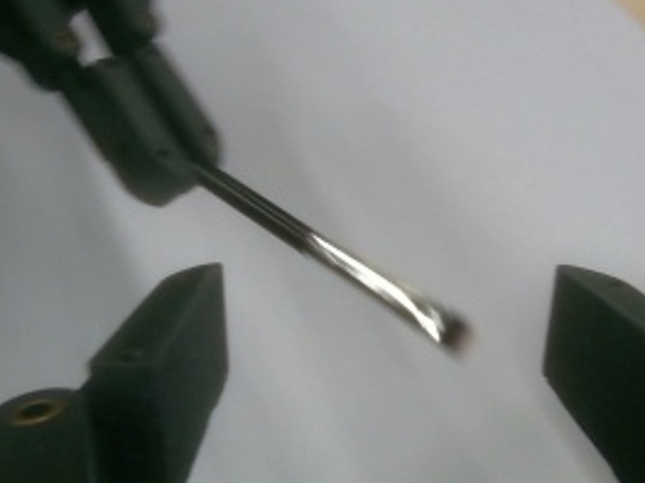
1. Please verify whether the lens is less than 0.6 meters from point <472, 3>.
yes
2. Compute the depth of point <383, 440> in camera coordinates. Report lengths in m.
Roughly 0.220 meters.
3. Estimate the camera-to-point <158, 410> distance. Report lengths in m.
Maybe 0.067 meters.
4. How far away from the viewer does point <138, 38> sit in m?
It's 0.156 meters away.
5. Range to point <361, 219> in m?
Point <361, 219> sits about 0.277 meters away.
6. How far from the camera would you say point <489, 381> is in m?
Point <489, 381> sits about 0.239 meters away.
